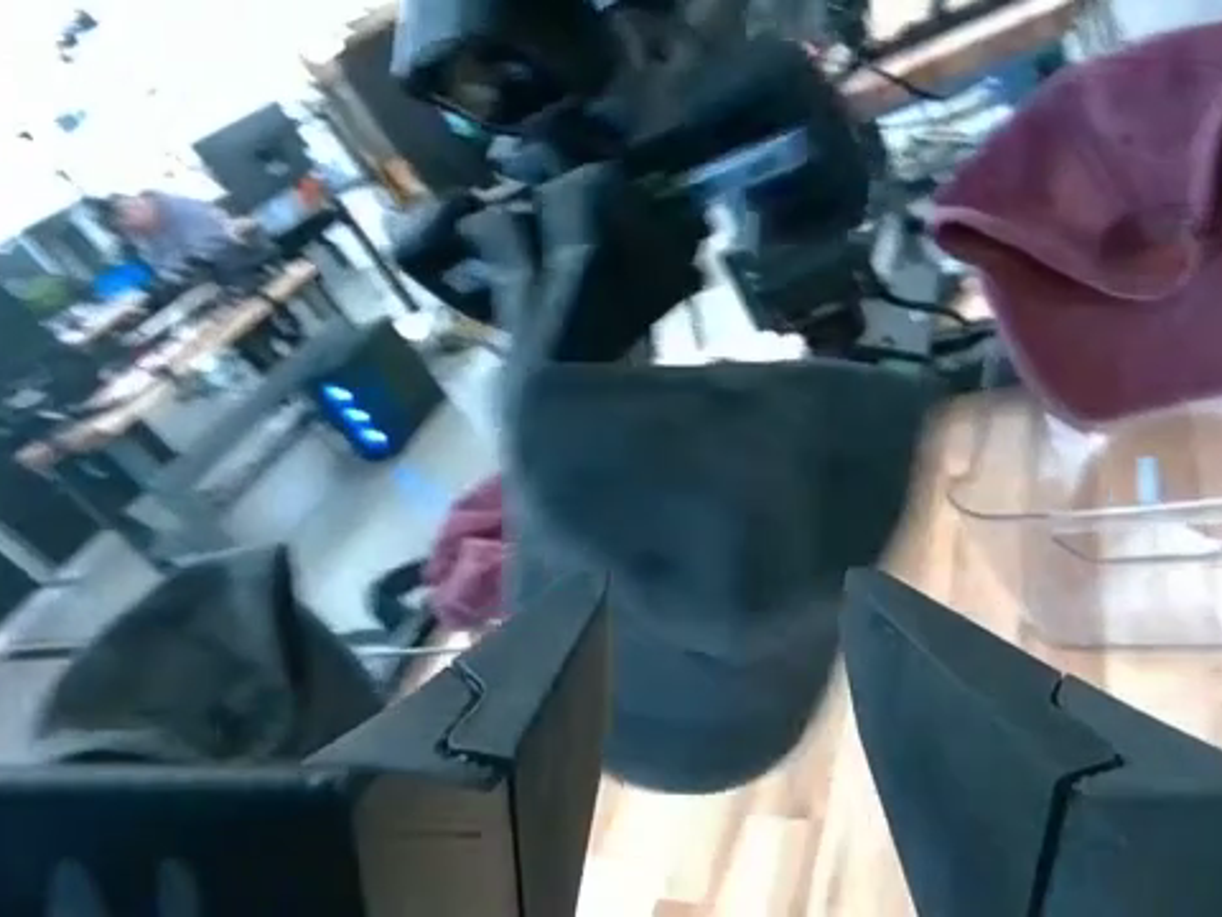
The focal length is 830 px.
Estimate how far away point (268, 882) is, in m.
0.035
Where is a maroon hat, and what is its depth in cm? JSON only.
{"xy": [1113, 212], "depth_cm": 45.7}
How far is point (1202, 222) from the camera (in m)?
0.430
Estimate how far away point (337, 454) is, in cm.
372.8
